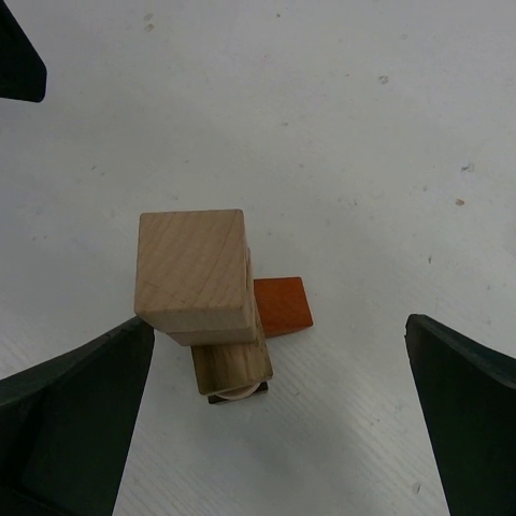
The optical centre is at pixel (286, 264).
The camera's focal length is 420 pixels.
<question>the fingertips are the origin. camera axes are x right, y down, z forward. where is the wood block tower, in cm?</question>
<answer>(-2.3, -1.3, -3.4)</answer>
